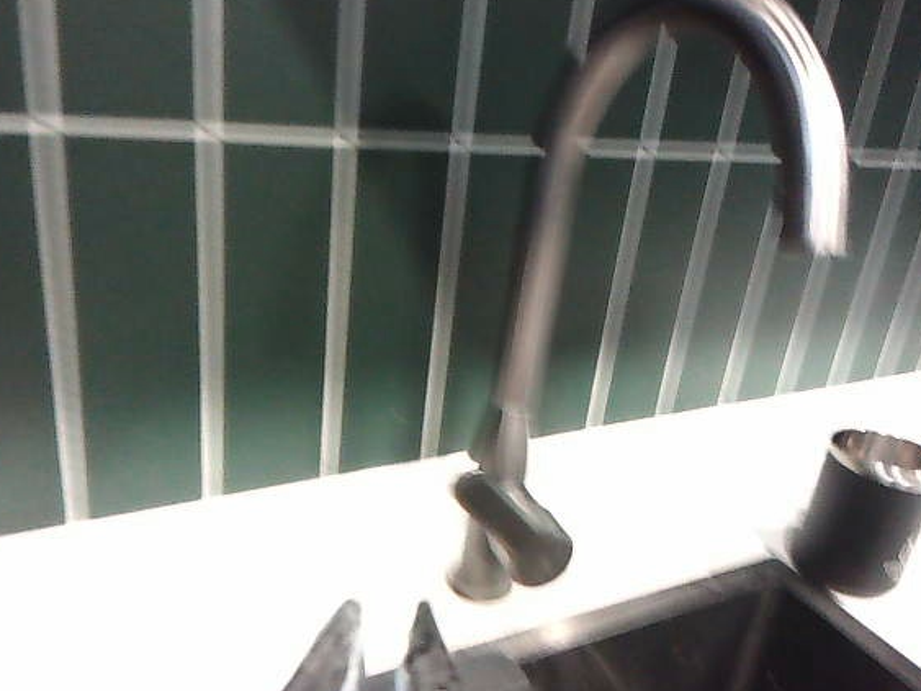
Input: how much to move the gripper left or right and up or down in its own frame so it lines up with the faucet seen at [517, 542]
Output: right: 3.9 centimeters; down: 23.0 centimeters
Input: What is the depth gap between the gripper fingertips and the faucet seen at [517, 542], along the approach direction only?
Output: approximately 24.6 centimeters
